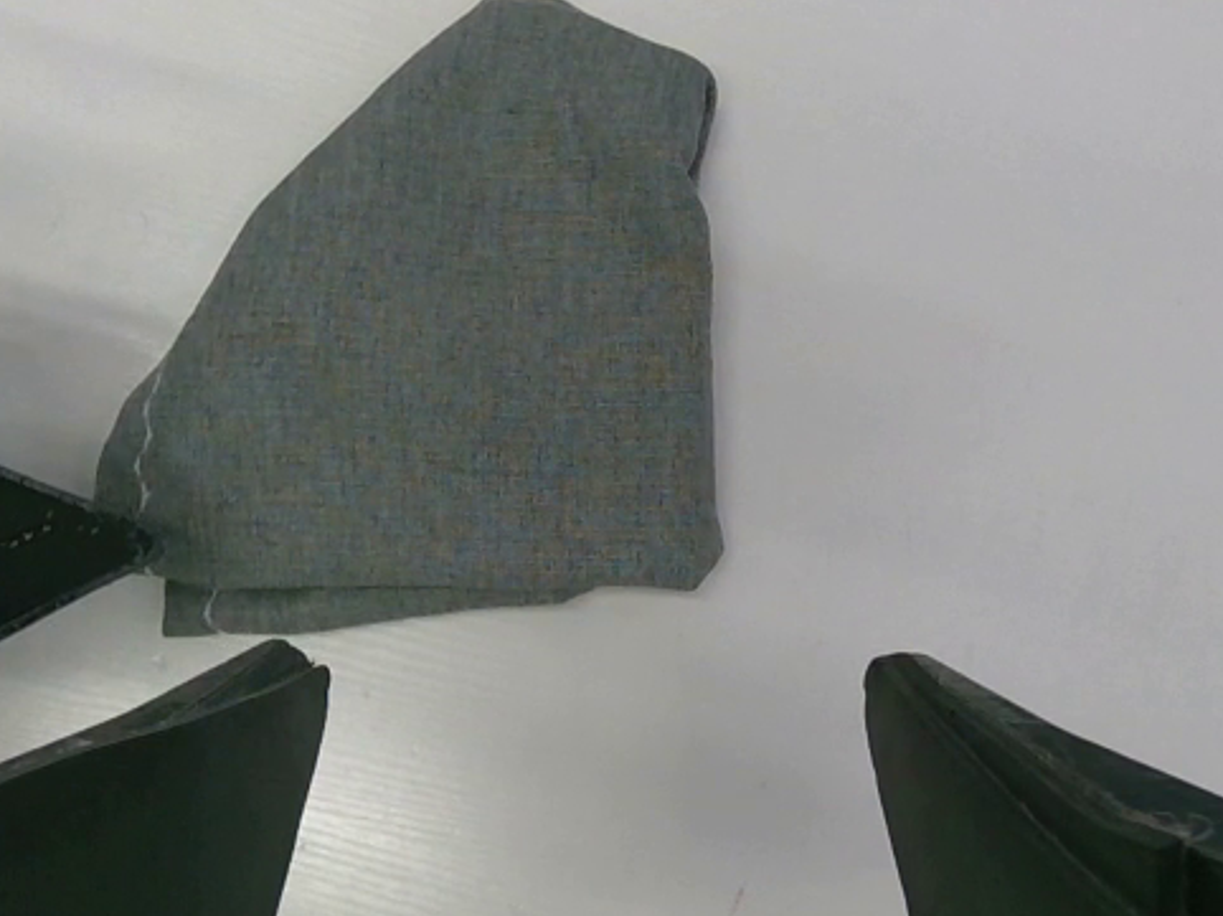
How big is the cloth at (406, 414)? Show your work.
Real size ≈ 22.0 cm
Edges: (403, 70), (409, 616)
Size in pixels = √((409 - 403)² + (616 - 70)²) = 546 px
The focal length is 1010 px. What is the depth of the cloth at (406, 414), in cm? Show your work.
Distance from the camera = focal length × real size / size in pixels = 1010 × 22.0 / 546 = 40.7 cm
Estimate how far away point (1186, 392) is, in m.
0.460
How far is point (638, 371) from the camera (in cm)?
41.7
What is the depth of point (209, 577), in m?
0.382
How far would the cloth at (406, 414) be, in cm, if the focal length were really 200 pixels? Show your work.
Distance from the camera = focal length × real size / size in pixels = 200 × 22.0 / 546 = 8.1 cm
